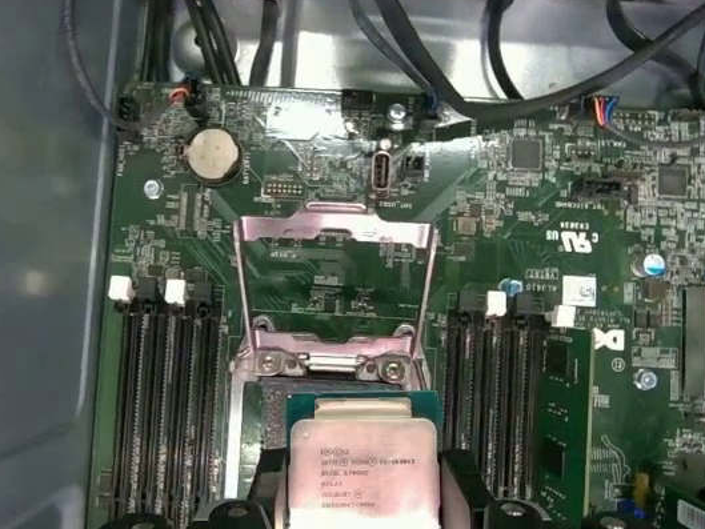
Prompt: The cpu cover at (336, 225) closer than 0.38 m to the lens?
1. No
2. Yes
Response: 2

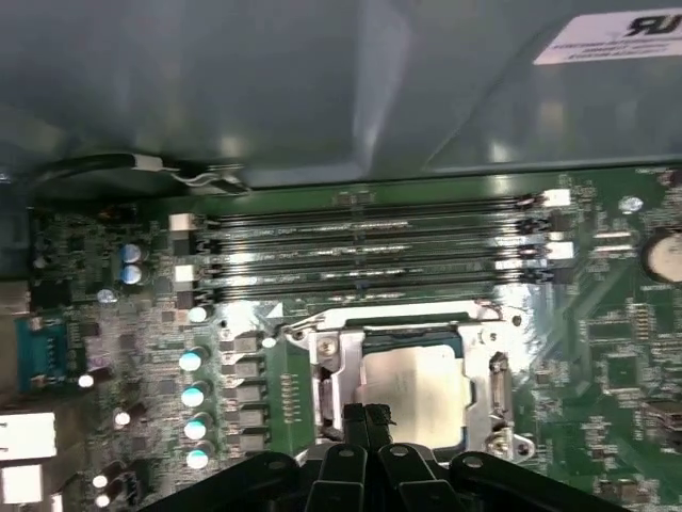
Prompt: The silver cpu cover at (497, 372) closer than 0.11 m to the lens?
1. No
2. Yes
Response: 1

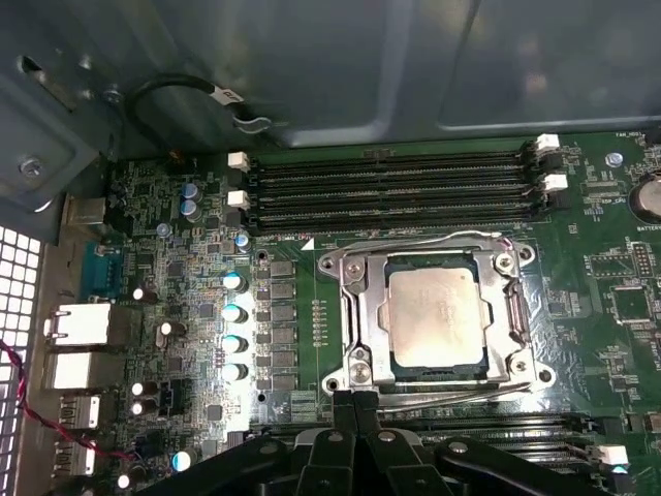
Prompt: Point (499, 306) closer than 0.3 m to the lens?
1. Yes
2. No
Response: 1

